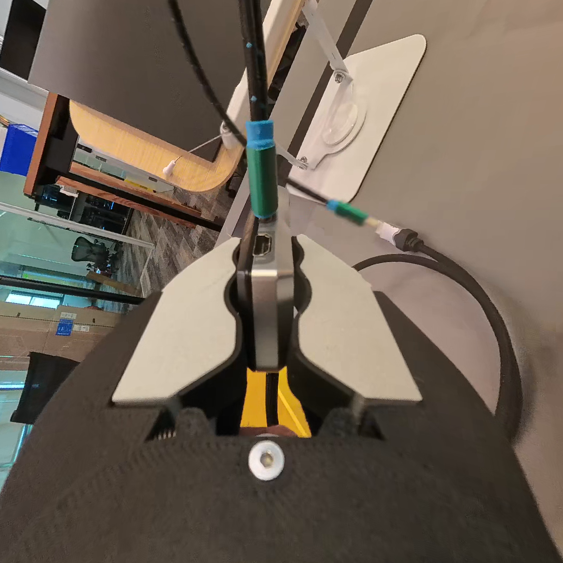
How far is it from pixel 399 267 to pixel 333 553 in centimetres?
29.0

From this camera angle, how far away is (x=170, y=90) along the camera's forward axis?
30.0 cm

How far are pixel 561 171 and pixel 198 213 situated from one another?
2810mm

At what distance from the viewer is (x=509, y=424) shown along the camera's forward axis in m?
0.21

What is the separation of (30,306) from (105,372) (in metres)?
4.20

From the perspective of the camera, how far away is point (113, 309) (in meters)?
4.17

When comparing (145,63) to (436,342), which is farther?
(145,63)

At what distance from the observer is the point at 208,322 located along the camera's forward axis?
3.21 inches

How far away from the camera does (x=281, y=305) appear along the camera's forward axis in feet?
0.29

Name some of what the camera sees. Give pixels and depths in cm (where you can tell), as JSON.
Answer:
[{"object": "switch", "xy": [265, 309], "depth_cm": 9.0}, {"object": "empty port", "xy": [261, 245], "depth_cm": 9.8}, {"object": "black cable", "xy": [461, 273]}, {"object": "grey desk", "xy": [516, 108], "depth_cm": 24.7}]

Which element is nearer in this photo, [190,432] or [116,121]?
[190,432]

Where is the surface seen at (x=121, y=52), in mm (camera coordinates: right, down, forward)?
(-189, -269, 306)

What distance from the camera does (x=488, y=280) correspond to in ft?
0.79

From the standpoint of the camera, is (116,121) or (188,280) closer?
(188,280)

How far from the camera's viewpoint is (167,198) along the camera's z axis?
8.553ft

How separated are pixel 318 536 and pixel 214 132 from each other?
1.097 feet

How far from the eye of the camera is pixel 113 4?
302 millimetres

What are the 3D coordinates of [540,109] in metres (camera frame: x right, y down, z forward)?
(0.210, -0.142, 0.233)
